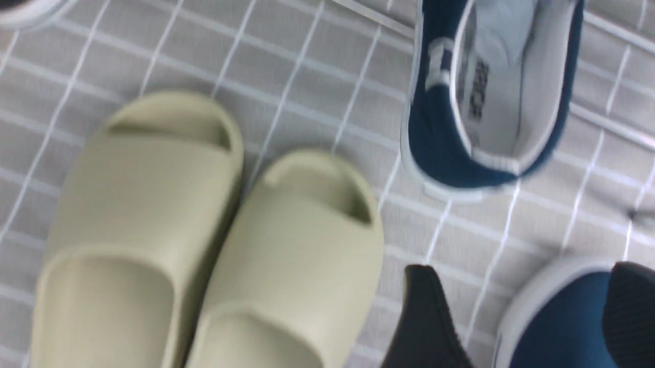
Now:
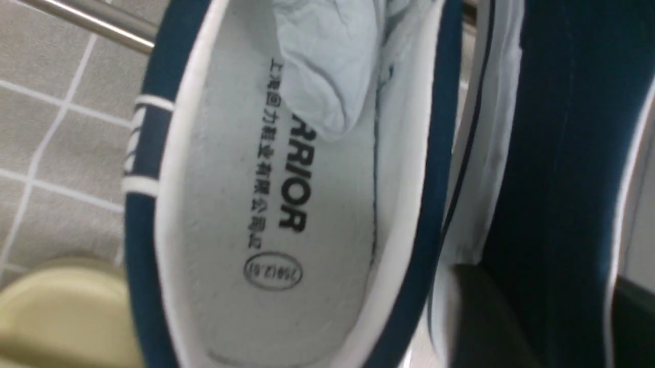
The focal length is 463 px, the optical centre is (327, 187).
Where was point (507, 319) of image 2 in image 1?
on the gripper
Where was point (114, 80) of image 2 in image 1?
[329, 45]
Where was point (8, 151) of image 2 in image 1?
[264, 89]
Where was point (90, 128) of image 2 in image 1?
[313, 76]
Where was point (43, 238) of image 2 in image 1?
[285, 145]
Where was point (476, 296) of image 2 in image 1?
on the gripper
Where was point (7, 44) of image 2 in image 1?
[263, 19]
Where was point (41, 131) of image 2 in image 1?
[284, 76]
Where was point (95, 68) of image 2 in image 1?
[317, 37]
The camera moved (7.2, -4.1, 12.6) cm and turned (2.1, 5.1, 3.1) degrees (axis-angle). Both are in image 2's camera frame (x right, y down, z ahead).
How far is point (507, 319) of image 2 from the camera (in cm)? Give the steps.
In image 1: it moves with the camera, so can't triangulate
Estimated depth ≈ 8.9 cm
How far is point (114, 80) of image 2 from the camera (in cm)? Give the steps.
In image 1: (329, 45)
Lens distortion: small
Without the rotation = (329, 45) rotated by (-2.1, -5.1, -3.1) degrees = (281, 64)
Shift in x = 281 - 114 = 167 px
Pixels from centre = 281 - 327 = -46 px
Depth = (focal length × move right - pixels from centre × move ahead) / shift = (463 × 7.2 - (-46) × 12.6) / 167 = (3333.6 - (-579.6)) / 167 = 3913.2 / 167 = 23.4 cm
